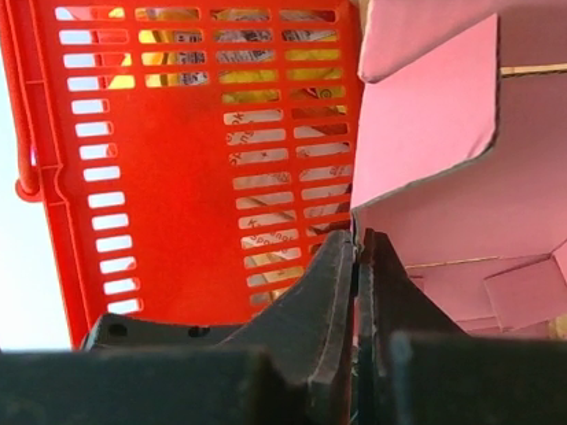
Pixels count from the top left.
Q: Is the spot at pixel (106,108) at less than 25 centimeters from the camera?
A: No
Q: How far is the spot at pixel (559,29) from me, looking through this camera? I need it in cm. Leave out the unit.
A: 9.6
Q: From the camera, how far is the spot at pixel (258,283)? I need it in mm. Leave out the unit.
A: 455
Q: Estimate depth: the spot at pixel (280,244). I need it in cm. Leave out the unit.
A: 45.5
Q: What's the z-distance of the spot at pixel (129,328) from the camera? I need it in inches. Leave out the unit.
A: 10.0
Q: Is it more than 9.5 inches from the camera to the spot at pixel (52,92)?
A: Yes
